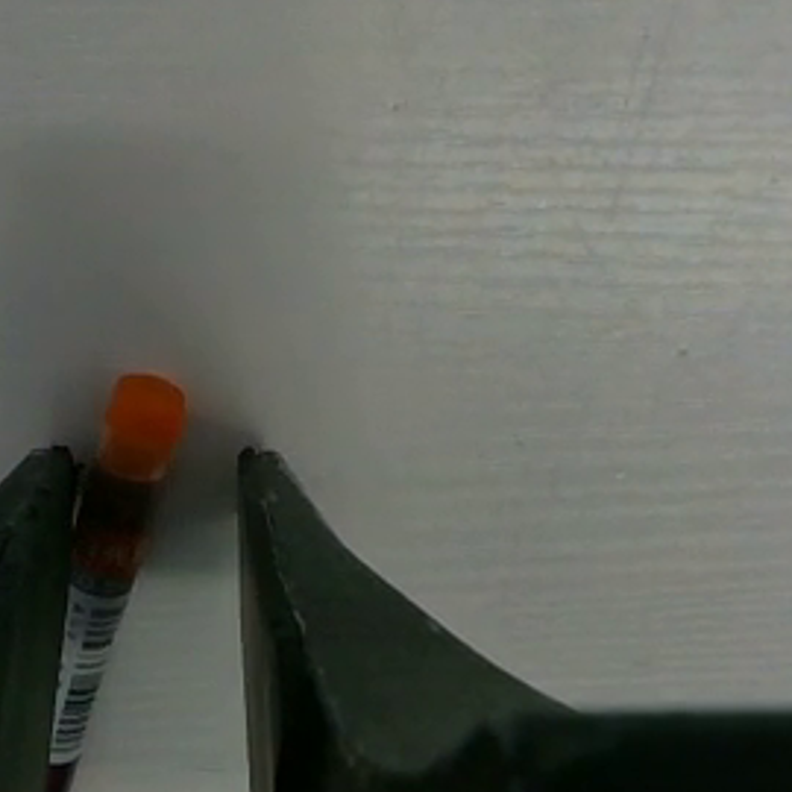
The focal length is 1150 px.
**Longest side of the orange cap near [148, 412] — how long (cm)?**
1.3 centimeters.

